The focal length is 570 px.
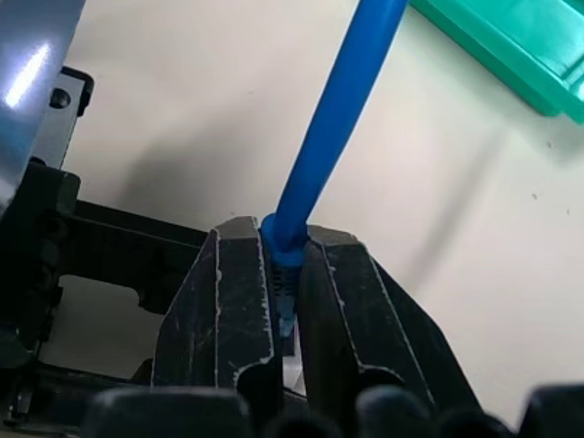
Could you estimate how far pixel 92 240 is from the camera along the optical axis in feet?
0.388

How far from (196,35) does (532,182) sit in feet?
0.410

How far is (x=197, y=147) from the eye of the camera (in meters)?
0.178

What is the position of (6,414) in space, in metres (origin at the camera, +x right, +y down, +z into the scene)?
(-0.056, 0.038, 0.107)

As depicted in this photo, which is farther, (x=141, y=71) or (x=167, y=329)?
(x=141, y=71)

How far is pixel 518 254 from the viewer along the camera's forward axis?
0.607ft

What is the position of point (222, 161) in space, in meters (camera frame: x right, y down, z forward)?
(-0.022, -0.018, 0.178)

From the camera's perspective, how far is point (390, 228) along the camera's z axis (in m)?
0.181

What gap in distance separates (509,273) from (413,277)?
3.1 cm

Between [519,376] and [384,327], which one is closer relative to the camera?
[384,327]

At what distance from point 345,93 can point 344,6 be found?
0.150m

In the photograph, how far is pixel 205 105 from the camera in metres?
0.186

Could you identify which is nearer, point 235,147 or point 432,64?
point 235,147

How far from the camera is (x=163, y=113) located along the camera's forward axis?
0.181 meters

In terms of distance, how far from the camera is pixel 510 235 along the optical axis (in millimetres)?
188

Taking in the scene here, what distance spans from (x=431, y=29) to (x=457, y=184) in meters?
0.071

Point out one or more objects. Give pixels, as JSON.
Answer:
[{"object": "blue cable", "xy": [361, 79]}]

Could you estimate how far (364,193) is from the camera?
186 millimetres
